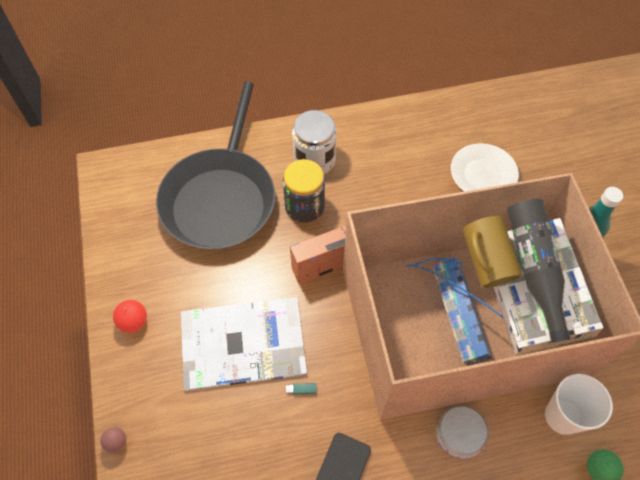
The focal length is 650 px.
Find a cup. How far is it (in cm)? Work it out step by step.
Pixel: (578, 405)
Opposite edges: (545, 411), (609, 395)
Apparent span = sqrt((609 - 545)^2 + (411 - 395)^2) = 66 px
True span ≈ 10.7 cm
Depth = focal length * true span / apparent span = 650 * 10.7 / 66 = 105.4 cm
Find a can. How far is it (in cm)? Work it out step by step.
Pixel: (462, 432)
Opposite edges: (443, 413), (480, 450)
Apparent span = sqrt((480 - 443)^2 + (450 - 413)^2) = 52 px
True span ≈ 8.4 cm
Depth = focal length * true span / apparent span = 650 * 8.4 / 52 = 105.0 cm
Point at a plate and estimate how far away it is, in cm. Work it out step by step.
Pixel: (483, 167)
Opposite edges: (451, 171), (513, 160)
Apparent span = sqrt((513 - 451)^2 + (171 - 160)^2) = 63 px
True span ≈ 13.8 cm
Depth = focal length * true span / apparent span = 650 * 13.8 / 63 = 142.4 cm
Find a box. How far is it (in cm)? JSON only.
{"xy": [318, 255], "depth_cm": 119.4}
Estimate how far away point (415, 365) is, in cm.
118.6
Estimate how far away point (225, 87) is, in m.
2.73
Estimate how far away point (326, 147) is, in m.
1.31
